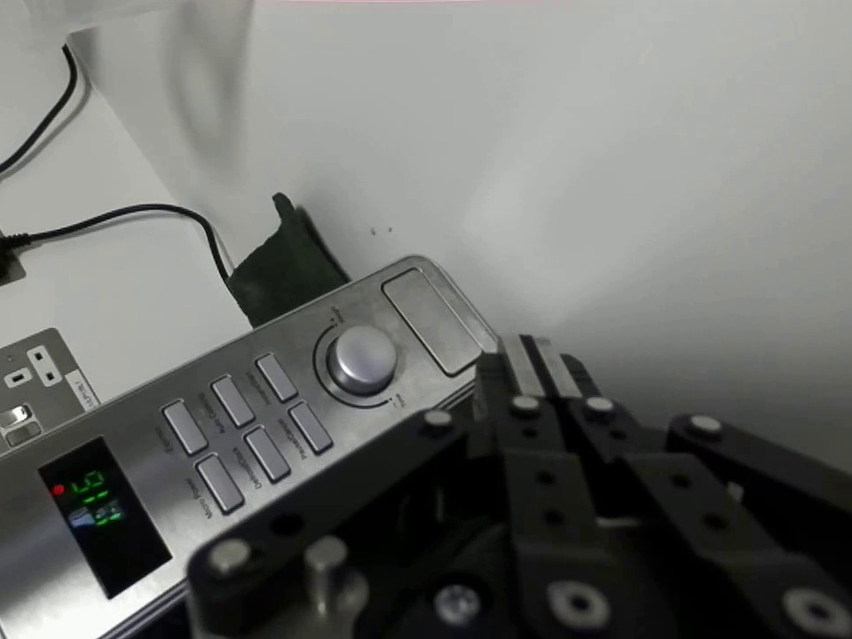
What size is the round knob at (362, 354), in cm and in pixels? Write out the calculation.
Real size ≈ 3.2 cm
Endpoints: (362, 326), (362, 395)
Size in pixels = 395 - 326 = 69 px
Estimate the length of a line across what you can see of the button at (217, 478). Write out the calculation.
Real size ≈ 2.3 cm
Endpoints: (205, 458), (235, 508)
Size in pixels = √((235 - 205)² + (508 - 458)²) = 58 px
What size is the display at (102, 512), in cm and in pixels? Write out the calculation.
Real size ≈ 5.5 cm
Endpoints: (68, 452), (140, 578)
Size in pixels = √((140 - 68)² + (578 - 452)²) = 145 px
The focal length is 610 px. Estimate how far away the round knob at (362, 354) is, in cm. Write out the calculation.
Distance = focal length × real size / size in pixels = 610 × 3.2 / 69 = 28.3 cm
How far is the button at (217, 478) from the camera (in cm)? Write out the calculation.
Distance = focal length × real size / size in pixels = 610 × 2.3 / 58 = 24.2 cm
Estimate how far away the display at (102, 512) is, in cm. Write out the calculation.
Distance = focal length × real size / size in pixels = 610 × 5.5 / 145 = 23.1 cm
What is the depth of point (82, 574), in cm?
21.4
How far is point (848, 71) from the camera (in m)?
0.18
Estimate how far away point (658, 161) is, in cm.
22.9
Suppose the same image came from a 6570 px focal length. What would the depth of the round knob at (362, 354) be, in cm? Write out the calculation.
Distance = focal length × real size / size in pixels = 6570 × 3.2 / 69 = 304.7 cm
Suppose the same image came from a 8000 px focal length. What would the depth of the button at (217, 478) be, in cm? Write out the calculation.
Distance = focal length × real size / size in pixels = 8000 × 2.3 / 58 = 317.2 cm
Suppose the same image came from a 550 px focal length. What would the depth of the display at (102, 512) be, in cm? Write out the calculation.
Distance = focal length × real size / size in pixels = 550 × 5.5 / 145 = 20.9 cm
